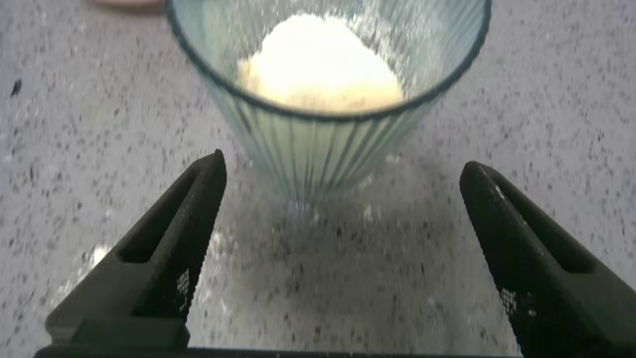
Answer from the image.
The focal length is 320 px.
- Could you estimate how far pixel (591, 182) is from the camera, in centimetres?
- 18.9 cm.
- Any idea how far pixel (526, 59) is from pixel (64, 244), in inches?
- 11.6 in.
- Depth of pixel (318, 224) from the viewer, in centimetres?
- 17.3 cm.
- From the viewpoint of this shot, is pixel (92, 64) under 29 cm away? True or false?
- True.
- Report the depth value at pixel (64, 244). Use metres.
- 0.163 m.
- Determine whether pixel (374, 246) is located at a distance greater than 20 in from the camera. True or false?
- False.
